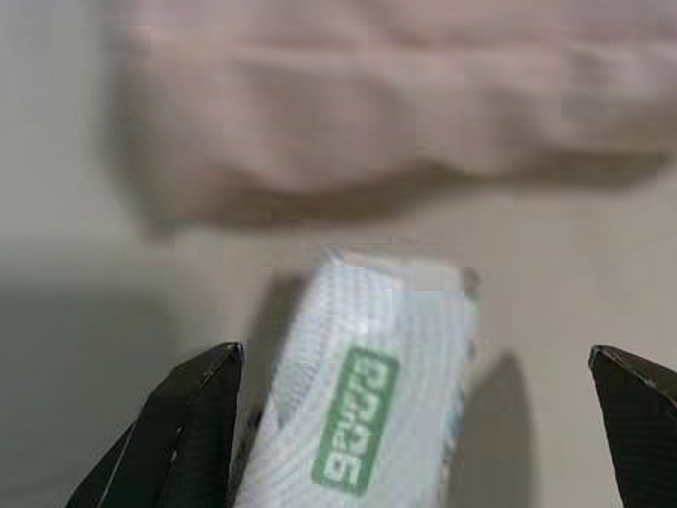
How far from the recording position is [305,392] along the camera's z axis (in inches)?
3.54

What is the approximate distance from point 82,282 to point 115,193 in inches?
0.75

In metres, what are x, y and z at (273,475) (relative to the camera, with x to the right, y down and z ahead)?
(-0.009, 0.031, 0.085)

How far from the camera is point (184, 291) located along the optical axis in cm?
12.0

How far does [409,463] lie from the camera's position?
8.6cm

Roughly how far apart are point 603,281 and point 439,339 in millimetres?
60

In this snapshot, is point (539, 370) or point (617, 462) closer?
point (617, 462)

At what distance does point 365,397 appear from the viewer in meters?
0.090

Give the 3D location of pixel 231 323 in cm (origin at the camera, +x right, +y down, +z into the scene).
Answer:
(-2.1, 1.4, 12.0)

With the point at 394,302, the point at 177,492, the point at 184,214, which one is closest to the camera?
the point at 177,492

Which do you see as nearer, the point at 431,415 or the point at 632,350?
the point at 431,415

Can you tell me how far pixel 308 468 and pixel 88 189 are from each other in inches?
2.89

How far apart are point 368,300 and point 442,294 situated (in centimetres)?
1.2

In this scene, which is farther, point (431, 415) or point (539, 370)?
point (539, 370)

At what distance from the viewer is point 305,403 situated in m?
0.089

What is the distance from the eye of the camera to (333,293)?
96 millimetres

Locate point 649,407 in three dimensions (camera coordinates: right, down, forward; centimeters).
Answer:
(4.5, 2.2, 8.6)

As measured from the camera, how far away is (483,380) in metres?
0.124

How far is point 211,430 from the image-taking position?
9.0cm

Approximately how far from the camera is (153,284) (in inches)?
4.72

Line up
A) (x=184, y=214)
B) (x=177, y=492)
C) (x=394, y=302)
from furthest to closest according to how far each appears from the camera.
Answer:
(x=184, y=214) → (x=394, y=302) → (x=177, y=492)
